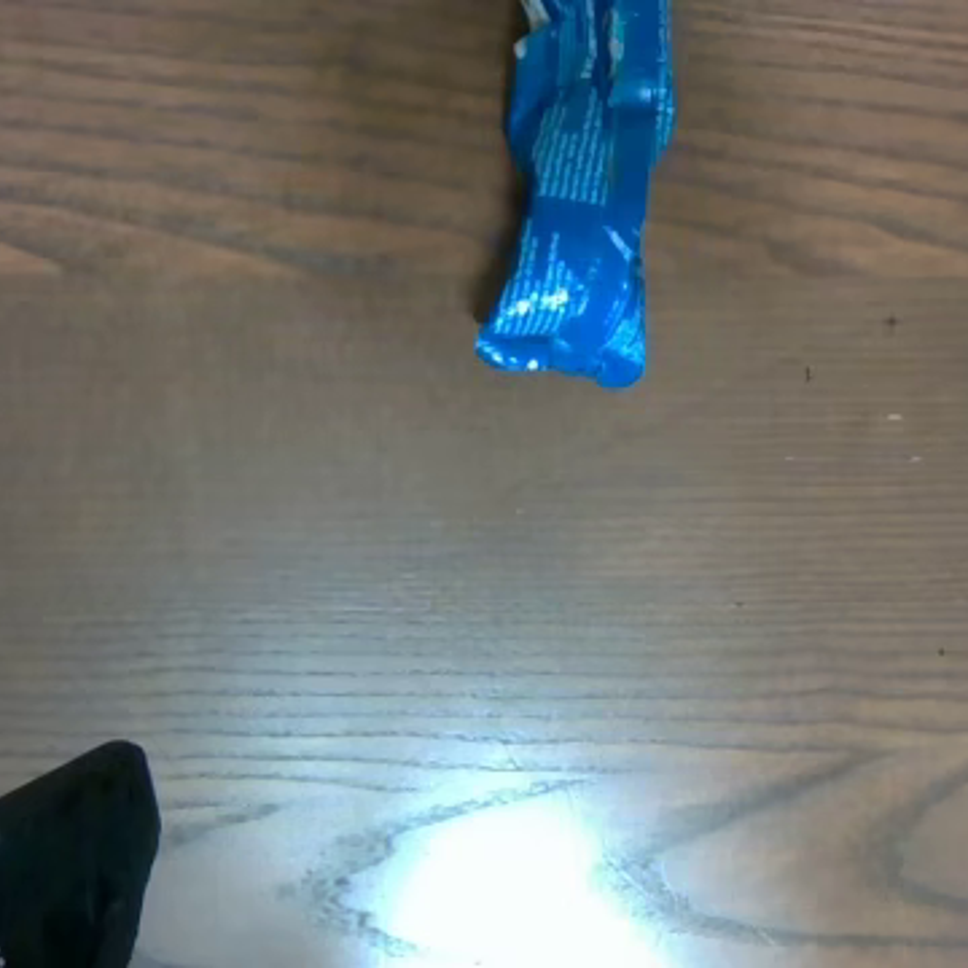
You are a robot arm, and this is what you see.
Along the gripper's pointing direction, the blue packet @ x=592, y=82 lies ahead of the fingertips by 238mm.
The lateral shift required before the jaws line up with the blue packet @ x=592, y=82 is 8mm right.
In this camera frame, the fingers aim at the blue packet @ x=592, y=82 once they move up.
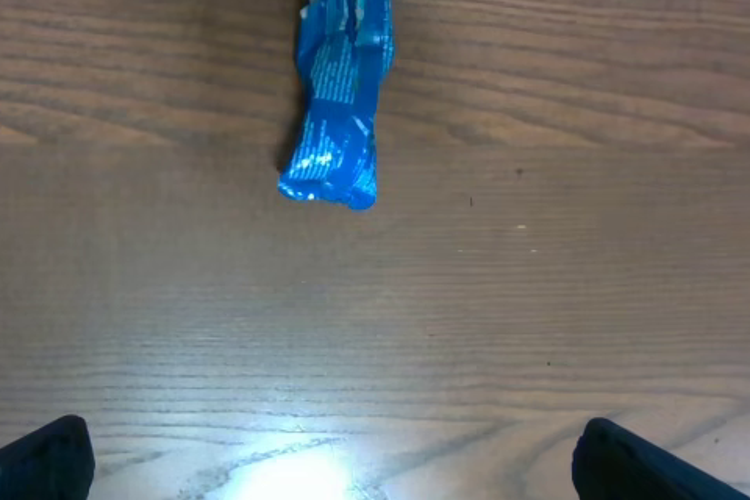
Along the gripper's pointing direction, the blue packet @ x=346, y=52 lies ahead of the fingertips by 230mm.
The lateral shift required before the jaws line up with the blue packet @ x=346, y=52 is 8mm right.
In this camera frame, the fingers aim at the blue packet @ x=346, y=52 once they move up.
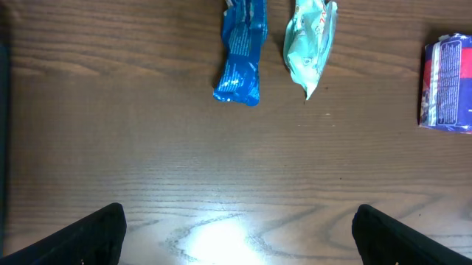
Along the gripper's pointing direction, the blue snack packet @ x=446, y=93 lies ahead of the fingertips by 232mm.
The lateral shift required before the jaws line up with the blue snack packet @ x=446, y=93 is 273mm right.
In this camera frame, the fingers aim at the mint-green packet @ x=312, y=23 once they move up.
